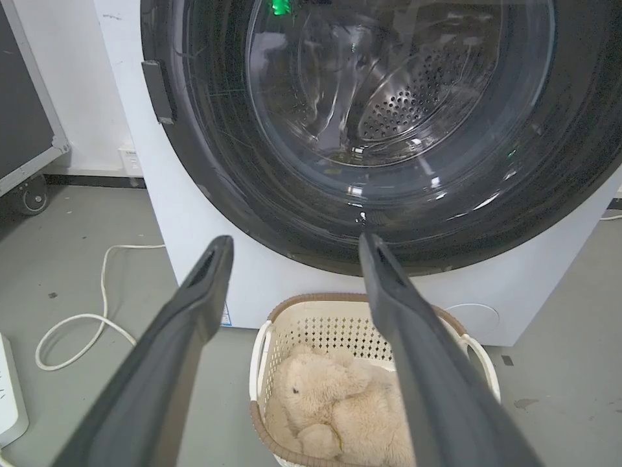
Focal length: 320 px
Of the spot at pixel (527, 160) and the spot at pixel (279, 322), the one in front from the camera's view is the spot at pixel (527, 160).
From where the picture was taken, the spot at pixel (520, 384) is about 56 cm away.
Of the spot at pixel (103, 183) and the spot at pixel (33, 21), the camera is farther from the spot at pixel (103, 183).
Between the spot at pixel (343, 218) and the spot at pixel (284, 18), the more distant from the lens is the spot at pixel (343, 218).
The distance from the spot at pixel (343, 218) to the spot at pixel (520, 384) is 47 cm.
